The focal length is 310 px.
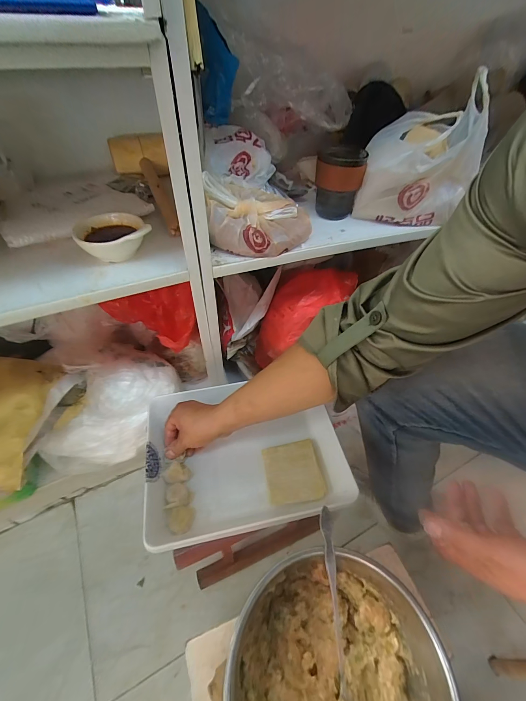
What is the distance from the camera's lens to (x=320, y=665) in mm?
284

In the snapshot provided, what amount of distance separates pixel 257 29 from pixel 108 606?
1156 mm

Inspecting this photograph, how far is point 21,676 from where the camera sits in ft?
1.792

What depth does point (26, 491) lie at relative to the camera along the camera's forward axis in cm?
63.6

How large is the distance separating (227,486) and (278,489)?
87 mm

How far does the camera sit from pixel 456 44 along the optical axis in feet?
2.307

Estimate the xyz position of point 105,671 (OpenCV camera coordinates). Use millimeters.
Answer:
(-286, 585, 556)

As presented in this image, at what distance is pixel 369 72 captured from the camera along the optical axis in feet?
2.323

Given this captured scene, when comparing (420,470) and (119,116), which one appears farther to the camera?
(119,116)

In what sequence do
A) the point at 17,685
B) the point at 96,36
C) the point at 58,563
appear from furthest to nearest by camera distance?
the point at 58,563 → the point at 17,685 → the point at 96,36

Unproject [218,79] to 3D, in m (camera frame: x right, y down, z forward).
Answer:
(-0.069, -0.421, 0.475)

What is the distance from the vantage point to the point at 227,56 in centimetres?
46.1

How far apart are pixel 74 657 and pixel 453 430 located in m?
0.780

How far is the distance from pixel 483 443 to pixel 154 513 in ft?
1.566

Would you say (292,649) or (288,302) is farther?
(288,302)

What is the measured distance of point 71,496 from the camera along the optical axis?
749mm

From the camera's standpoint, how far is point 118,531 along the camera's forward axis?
2.332 feet

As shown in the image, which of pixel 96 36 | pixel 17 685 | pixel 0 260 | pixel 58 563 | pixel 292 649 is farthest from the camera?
pixel 58 563

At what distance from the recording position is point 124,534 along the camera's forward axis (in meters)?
0.708

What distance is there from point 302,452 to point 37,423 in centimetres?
48.7

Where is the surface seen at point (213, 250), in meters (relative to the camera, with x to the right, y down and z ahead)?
(-0.082, -0.166, 0.506)

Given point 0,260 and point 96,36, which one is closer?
point 96,36

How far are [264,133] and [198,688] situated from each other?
858 millimetres
